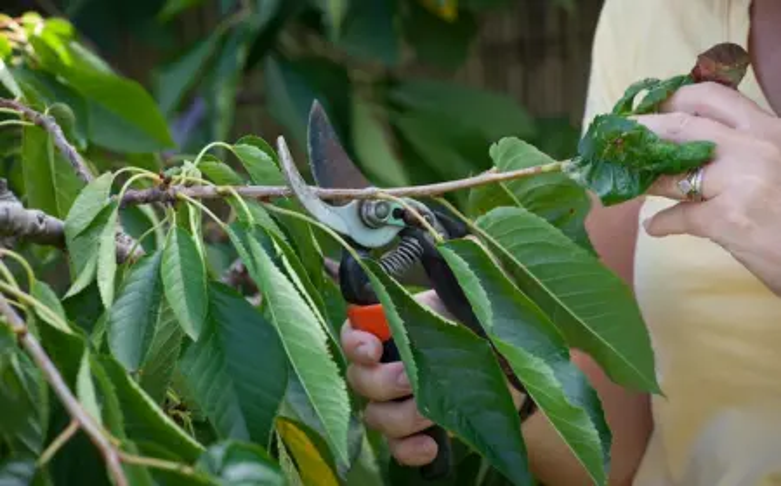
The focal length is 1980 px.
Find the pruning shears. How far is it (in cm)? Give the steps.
Position in the image: (377, 236)
Opposite edges: (311, 108), (450, 469)
Size in the image = √((450 − 311)² + (469 − 108)²) = 387 px
Physical size ≈ 21.5 cm
Depth = focal length × physical size / size in the image = 1980 × 21.5 / 387 = 110.0 cm
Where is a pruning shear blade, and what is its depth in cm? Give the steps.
Position in the image: (330, 212)
Opposite edges: (276, 143), (384, 245)
Size in the image = √((384 − 276)² + (245 − 143)²) = 149 px
Physical size ≈ 7.9 cm
Depth = focal length × physical size / size in the image = 1980 × 7.9 / 149 = 105.0 cm
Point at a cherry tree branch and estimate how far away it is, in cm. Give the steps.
Position in the image: (328, 193)
Opposite edges: (124, 197), (561, 165)
Size in the image = √((561 − 124)² + (197 − 165)²) = 438 px
Physical size ≈ 22.7 cm
Depth = focal length × physical size / size in the image = 1980 × 22.7 / 438 = 102.6 cm
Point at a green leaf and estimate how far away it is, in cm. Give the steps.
Position in the image: (299, 337)
Opposite edges: (243, 224), (347, 459)
Size in the image = √((347 − 243)² + (459 − 224)²) = 257 px
Physical size ≈ 12.1 cm
Depth = focal length × physical size / size in the image = 1980 × 12.1 / 257 = 93.2 cm
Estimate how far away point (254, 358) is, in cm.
93.8
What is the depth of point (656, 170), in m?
0.985
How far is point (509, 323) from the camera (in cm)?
98.9
